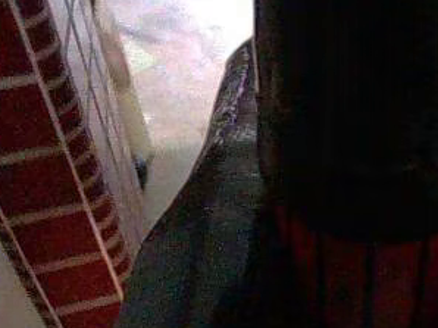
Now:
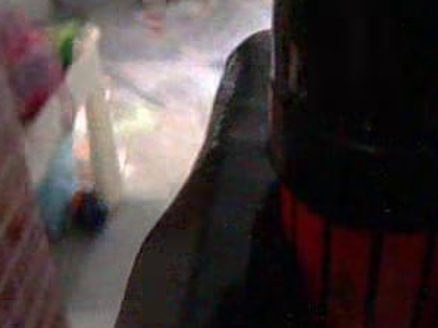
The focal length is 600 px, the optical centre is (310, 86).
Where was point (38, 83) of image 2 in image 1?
hidden
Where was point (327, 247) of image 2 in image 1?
on the gripper
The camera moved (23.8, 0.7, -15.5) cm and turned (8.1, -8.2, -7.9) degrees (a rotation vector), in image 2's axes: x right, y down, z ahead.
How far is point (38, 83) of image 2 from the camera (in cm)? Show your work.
In image 1: hidden, so can't triangulate
Estimated depth ≈ 89.4 cm
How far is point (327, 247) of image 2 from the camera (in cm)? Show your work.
In image 1: it moves with the camera, so can't triangulate
Estimated depth ≈ 6.0 cm
